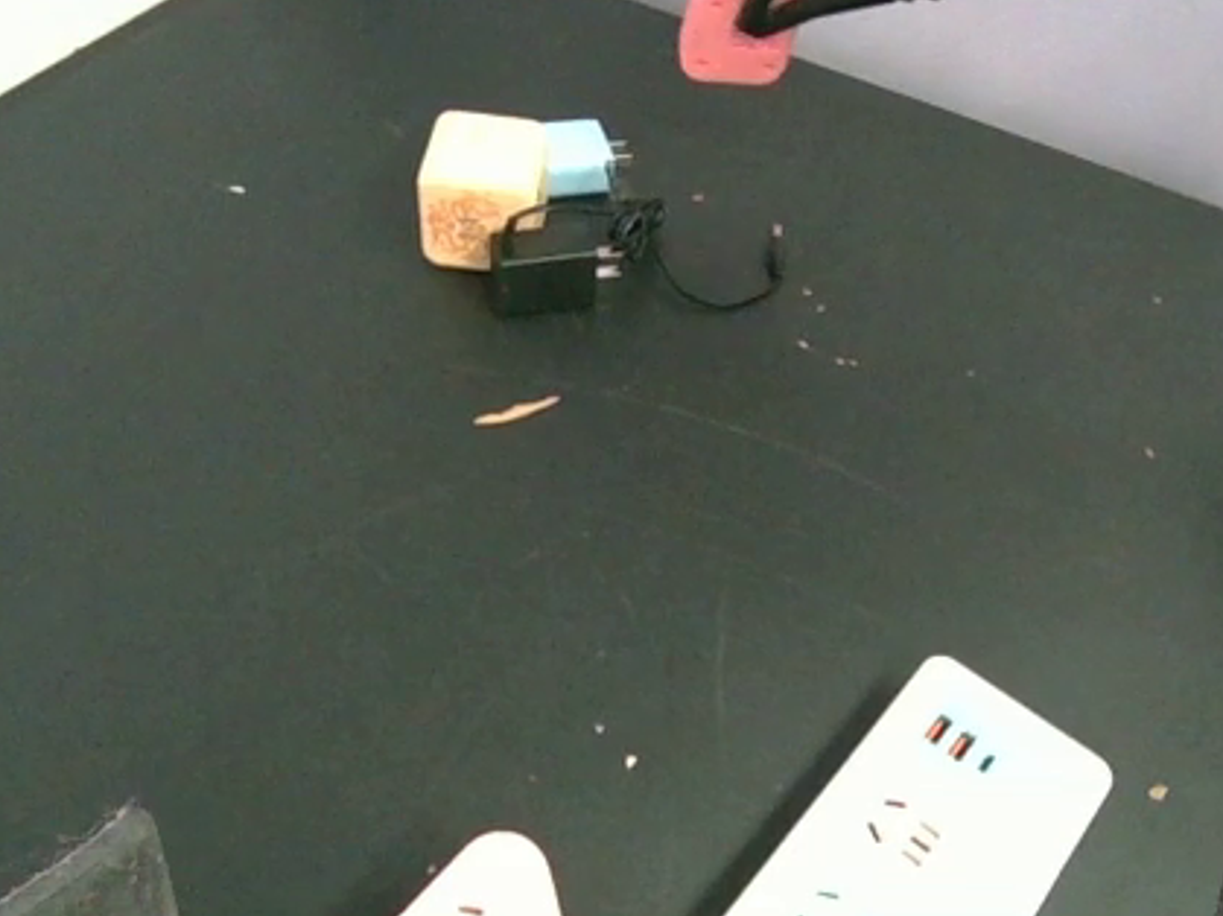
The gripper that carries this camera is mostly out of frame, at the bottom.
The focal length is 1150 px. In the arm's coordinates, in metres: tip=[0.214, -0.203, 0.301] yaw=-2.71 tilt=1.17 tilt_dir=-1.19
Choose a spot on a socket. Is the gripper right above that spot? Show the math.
Socket: at (929, 856)
Where the gripper would land: below the picture
Gap right in the picture ≈ 0.106 m
Gap up in the picture ≈ 0.126 m
Picture right, in the arm's axes = (cos(yaw), sin(yaw)) = (cos(-2.71), sin(-2.71)) = (-0.908, -0.418)
Picture up, in the arm's axes = (-sin(yaw), cos(yaw)) = (0.418, -0.908)
Move = gap right * picture right + gap up * picture up = 0.106 * (-0.908, -0.418) + 0.126 * (0.418, -0.908) = (-0.044, -0.159) m
Target = tip + move = (0.214, -0.203) + (-0.044, -0.159) = (0.170, -0.362) m
Distance to move = sqrt((-0.044)^2 + (-0.159)^2) = 0.165 m
Lined up (within 0.02 m)? 0.165 >= 0.02, so no
